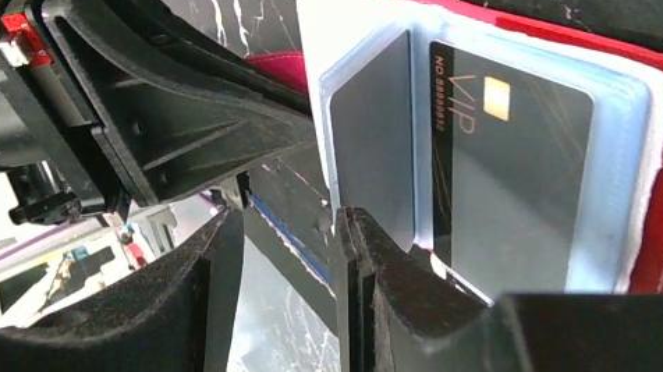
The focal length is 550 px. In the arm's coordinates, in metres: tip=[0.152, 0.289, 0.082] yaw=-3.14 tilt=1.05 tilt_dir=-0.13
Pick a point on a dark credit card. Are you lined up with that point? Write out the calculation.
Dark credit card: pixel (509, 128)
Going straight down, the gripper lands at: (447, 144)
Gap right in the image ≈ 0.019 m
Gap up in the image ≈ 0.021 m
Image right, in the arm's axes = (cos(yaw), sin(yaw)) = (cos(-3.14), sin(-3.14)) = (-1.000, -0.002)
Image up, in the arm's axes = (-sin(yaw), cos(yaw)) = (0.002, -1.000)
Move = gap right × image right + gap up × image up = 0.019 × (-1.000, -0.002) + 0.021 × (0.002, -1.000) = (-0.019, -0.021) m
Goal = tip + move = (0.152, 0.289) + (-0.019, -0.021) = (0.133, 0.268) m
Distance to move = √((-0.019)² + (-0.021)²) = 0.028 m
Lined up (within 0.02 m)? 0.028 ≥ 0.02, so no
